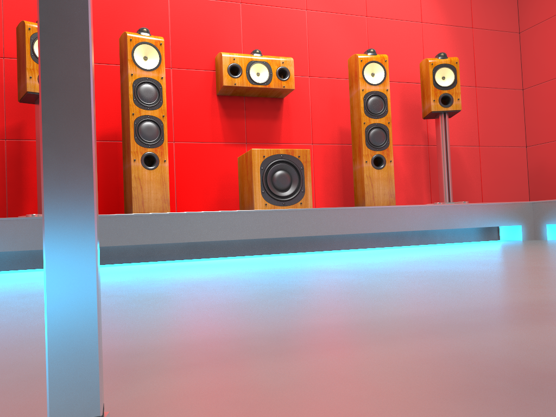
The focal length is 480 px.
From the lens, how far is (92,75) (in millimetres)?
247

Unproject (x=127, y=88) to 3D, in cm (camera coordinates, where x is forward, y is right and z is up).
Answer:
(262, -82, 65)

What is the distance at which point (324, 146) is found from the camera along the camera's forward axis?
3.56 metres

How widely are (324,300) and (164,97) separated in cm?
198

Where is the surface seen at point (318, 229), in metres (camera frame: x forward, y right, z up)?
(2.66, 0.22, -0.12)

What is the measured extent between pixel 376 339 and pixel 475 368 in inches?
6.8

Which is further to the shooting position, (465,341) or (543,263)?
(543,263)

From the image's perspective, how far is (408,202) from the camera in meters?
3.77

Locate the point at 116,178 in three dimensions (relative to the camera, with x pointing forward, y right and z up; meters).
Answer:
(3.09, -1.04, 0.19)

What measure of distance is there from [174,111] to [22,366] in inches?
109

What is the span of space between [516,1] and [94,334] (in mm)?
4891

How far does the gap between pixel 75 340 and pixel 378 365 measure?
0.40 metres

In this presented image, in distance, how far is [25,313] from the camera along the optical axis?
1.04 meters

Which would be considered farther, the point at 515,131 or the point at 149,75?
the point at 515,131

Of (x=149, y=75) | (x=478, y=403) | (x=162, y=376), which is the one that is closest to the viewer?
(x=478, y=403)

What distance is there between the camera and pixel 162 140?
8.86 ft

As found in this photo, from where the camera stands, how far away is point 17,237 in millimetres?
2194

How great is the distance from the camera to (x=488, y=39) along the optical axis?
13.4 feet

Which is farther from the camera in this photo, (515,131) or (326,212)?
(515,131)

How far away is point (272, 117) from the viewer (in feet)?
11.3

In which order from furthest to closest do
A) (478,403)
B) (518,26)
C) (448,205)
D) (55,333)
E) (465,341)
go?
(518,26) → (448,205) → (465,341) → (478,403) → (55,333)

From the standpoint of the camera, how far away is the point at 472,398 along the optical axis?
443 millimetres

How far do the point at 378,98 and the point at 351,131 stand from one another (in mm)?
304
